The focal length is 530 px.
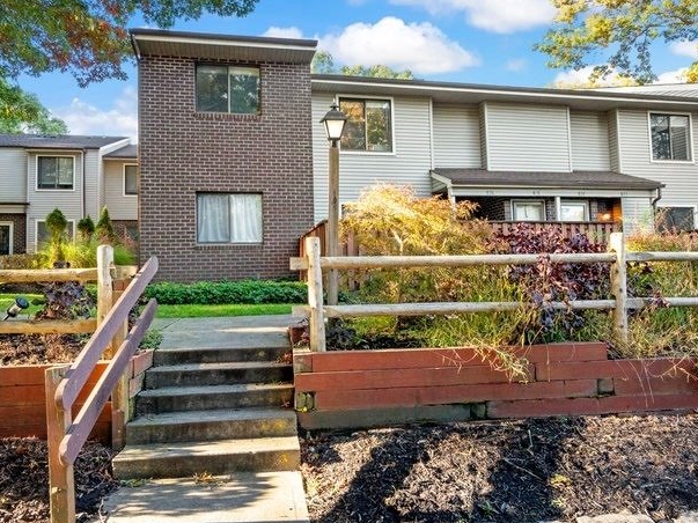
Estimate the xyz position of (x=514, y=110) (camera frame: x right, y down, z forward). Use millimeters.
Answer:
(4821, -4440, 15437)

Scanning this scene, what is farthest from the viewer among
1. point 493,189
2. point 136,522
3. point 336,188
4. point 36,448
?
point 493,189

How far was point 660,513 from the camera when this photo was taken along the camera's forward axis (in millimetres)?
2909

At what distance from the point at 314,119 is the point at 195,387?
10.8m

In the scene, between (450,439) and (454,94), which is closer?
(450,439)

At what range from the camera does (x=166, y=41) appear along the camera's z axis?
11.3m

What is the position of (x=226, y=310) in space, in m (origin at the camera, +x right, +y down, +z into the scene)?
(-2.02, 0.79, 8.60)

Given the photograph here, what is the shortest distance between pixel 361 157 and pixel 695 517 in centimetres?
1214

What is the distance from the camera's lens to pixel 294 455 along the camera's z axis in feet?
11.4

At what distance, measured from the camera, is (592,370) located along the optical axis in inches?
161

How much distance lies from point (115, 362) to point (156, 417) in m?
0.83

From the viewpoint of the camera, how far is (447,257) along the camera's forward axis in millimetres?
4177

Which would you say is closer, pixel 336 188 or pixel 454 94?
pixel 336 188

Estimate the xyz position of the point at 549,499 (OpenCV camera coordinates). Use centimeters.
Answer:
(111, 132, 301)

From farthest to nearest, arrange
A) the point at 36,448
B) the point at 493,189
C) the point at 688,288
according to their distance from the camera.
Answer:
the point at 493,189
the point at 688,288
the point at 36,448

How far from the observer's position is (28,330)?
3.81 m

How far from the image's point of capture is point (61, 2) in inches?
342

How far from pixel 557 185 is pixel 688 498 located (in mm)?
12374

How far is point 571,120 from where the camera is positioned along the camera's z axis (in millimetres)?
16303

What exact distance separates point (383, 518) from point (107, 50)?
32.9 feet

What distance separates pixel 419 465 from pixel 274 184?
992 centimetres

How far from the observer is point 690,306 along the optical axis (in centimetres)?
457
